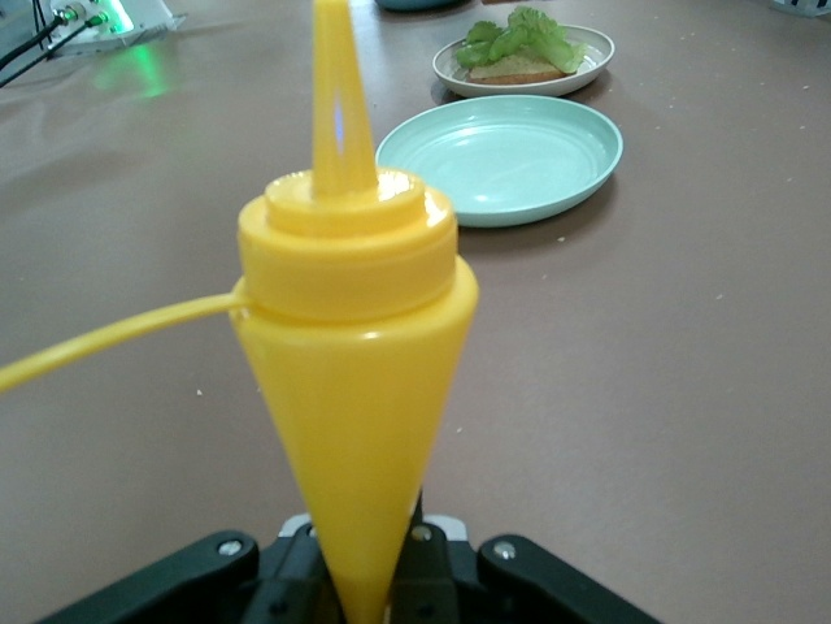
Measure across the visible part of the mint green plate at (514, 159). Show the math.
Real span ≈ 17.4 cm
Opposite edges: (408, 170), (622, 148)
Span in the image = √((622 - 408)² + (170 - 148)²) = 215 px
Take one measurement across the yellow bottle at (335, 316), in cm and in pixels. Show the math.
Real span ≈ 4.5 cm
Opposite edges: (246, 351), (466, 266)
Span in the image = √((466 - 246)² + (351 - 266)²) = 236 px
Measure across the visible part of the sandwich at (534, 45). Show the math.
Real span ≈ 13.4 cm
Opposite edges: (462, 45), (584, 45)
Span in the image = 584 - 462 = 122 px
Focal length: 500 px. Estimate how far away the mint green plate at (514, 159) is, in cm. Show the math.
Distance from the camera = focal length × real span / span in the image = 500 × 17.4 / 215 = 40.5 cm
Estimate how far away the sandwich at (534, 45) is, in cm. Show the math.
Distance from the camera = focal length × real span / span in the image = 500 × 13.4 / 122 = 54.9 cm
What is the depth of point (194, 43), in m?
0.88
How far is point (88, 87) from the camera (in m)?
0.76
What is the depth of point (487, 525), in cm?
21.8
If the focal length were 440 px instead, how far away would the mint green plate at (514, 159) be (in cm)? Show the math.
Distance from the camera = focal length × real span / span in the image = 440 × 17.4 / 215 = 35.6 cm
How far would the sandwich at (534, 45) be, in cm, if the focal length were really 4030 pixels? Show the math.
Distance from the camera = focal length × real span / span in the image = 4030 × 13.4 / 122 = 442.6 cm
